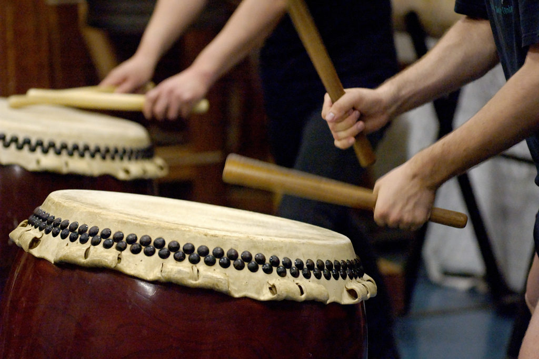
Input: Need depth of the wooden drumstick at column 313, row 187 from the camera. Report lengths in m. Roughly is fine.
Output: approximately 1.4 m
Input: What depth would a depth sensor at the camera report for the spot at column 140, row 262 in m? Roughly is fine.
Output: approximately 1.2 m
Input: Is the drum head at column 196, row 246 further away from the camera than the spot at column 1, row 219?
Output: no
Input: State how much farther from the camera the spot at column 210, row 57 is than the spot at column 454, row 64. Report lengths in m. Roughly is fine.
Output: approximately 0.4 m
Input: Give me the direct distance from the spot at column 454, row 64 to the drum head at column 196, row 246. Report lengths in m. Roughly is fine.
Output: approximately 0.6 m
Input: How far from the spot at column 210, row 57 is the wooden drumstick at column 313, row 187 in m? Roughly is fine.
Output: approximately 0.7 m
Input: What's the length of the vector from the spot at column 140, row 262 to the spot at column 1, row 219 in m? Roughly is fine.
Output: approximately 0.5 m
